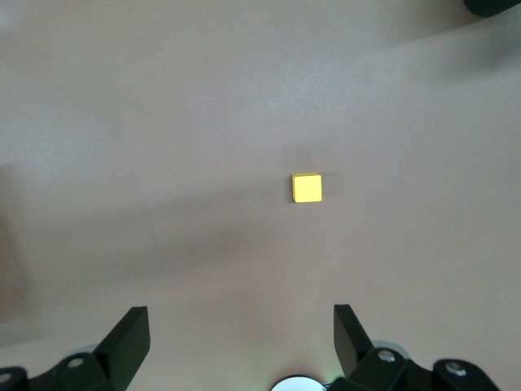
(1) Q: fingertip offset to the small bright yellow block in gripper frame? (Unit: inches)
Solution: 3.8 inches right / 1.2 inches up / 16.9 inches forward.
